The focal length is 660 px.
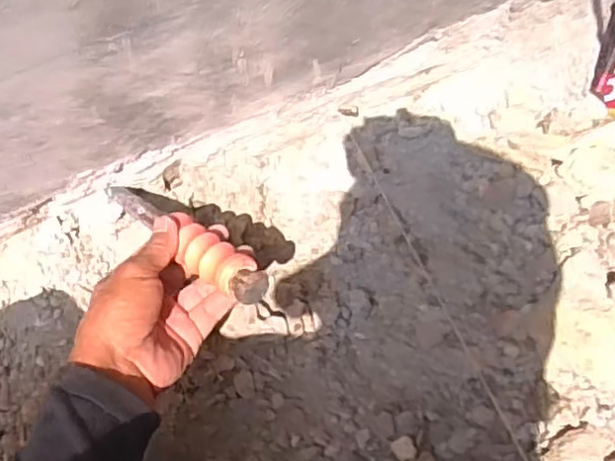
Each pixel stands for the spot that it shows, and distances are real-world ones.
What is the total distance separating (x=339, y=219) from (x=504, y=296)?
0.163 meters

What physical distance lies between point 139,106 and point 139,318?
0.159 m

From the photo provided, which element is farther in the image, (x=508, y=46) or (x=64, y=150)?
(x=508, y=46)

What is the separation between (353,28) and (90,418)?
1.123 ft

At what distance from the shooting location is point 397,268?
64.3 cm

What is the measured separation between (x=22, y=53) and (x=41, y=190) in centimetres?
17.5

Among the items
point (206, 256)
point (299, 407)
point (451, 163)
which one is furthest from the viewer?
point (451, 163)

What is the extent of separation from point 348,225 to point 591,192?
0.215m

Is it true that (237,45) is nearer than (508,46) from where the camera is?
Yes

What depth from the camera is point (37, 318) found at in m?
0.567

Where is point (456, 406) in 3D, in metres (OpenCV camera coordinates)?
(0.129, 0.159, 0.621)

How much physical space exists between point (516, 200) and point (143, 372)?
1.322ft

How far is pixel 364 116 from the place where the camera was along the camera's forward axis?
658 mm

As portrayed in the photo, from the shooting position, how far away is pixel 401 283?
2.105ft

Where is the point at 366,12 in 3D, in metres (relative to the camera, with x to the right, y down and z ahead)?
(0.038, -0.156, 0.509)

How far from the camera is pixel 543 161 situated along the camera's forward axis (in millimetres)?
658

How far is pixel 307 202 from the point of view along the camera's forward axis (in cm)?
63.5

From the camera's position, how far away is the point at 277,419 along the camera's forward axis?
1.948ft

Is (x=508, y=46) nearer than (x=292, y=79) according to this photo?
No

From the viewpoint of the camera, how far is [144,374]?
16.23 inches

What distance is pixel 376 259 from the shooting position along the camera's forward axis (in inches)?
25.25

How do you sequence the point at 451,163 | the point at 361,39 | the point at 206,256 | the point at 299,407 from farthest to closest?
1. the point at 451,163
2. the point at 299,407
3. the point at 361,39
4. the point at 206,256

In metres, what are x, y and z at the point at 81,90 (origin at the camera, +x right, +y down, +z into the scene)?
(-0.149, -0.092, 0.426)
